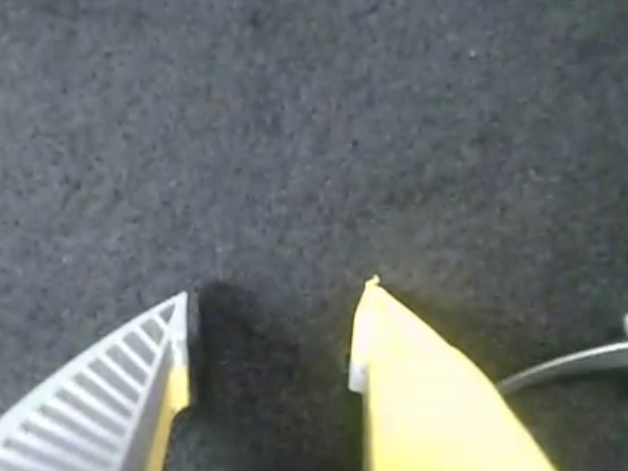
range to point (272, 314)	5.0 in
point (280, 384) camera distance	5.1 in
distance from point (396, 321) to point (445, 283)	0.5 in
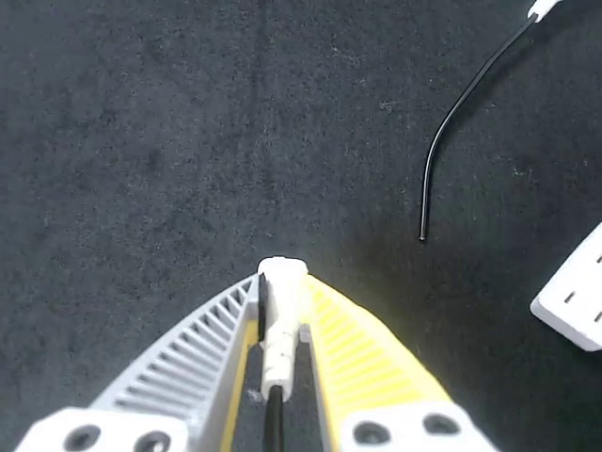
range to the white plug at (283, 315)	5.0 in
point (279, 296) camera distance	5.2 in
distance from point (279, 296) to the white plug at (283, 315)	0.3 in
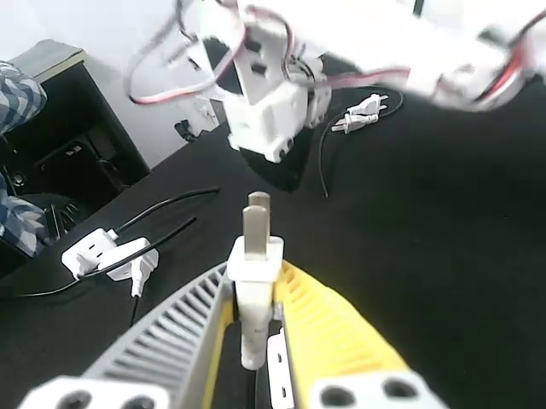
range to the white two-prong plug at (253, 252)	4.4 in
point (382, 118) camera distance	17.9 in
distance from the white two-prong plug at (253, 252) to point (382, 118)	15.2 in
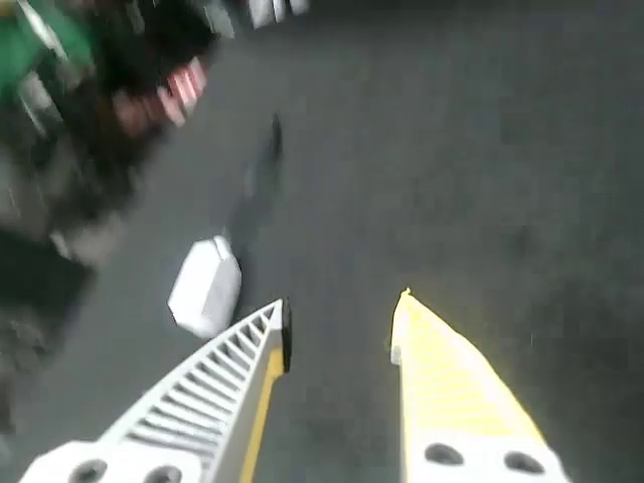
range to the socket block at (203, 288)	10.2 in
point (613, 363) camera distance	6.6 in
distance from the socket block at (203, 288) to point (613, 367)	7.7 in
